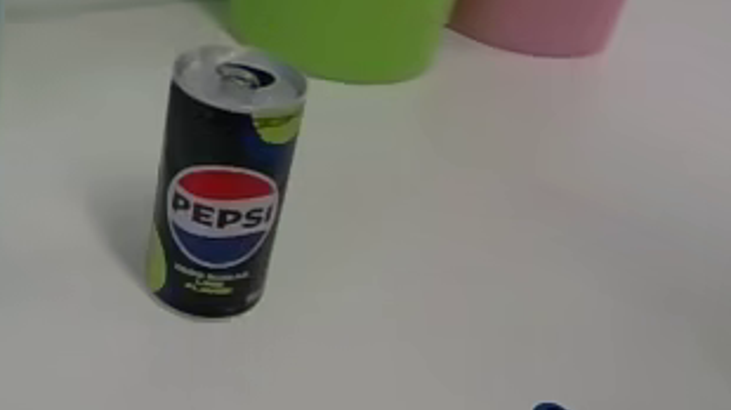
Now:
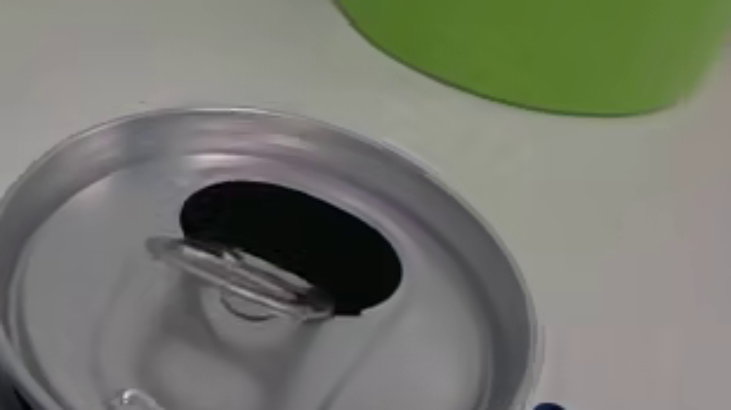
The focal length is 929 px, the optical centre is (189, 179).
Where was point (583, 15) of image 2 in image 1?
[358, 28]
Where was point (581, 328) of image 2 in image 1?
[363, 167]
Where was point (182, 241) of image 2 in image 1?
[219, 71]
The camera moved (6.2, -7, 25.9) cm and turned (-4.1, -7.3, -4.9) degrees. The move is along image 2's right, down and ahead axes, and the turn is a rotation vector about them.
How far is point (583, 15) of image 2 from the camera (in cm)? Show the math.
Same point in image 1: (358, 28)
Lens distortion: small
Without the rotation = (358, 28) rotated by (4.1, 7.3, 4.9) degrees = (503, -26)
Parallax in x = 503 - 583 = -80 px
Pixels from centre = 503 - 189 = 314 px
Depth = (focal length × move right - pixels from centre × move ahead) / parallax = (929 × 6.2 - 314 × 25.9) / (-80) = (5759.8 - 8132.6) / (-80) = -2372.8 / (-80) = 29.7 cm
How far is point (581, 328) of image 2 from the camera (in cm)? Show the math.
Same point in image 1: (363, 167)
Lens distortion: small
Without the rotation = (363, 167) rotated by (4.1, 7.3, 4.9) degrees = (493, 119)
Parallax in y = 119 - 328 = -209 px
Pixels from centre = 119 - 179 = -60 px
Depth = (focal length × move down - pixels from centre × move ahead) / parallax = (929 × (-7) - (-60) × 25.9) / (-209) = (-6503 - (-1554)) / (-209) = -4949 / (-209) = 23.7 cm
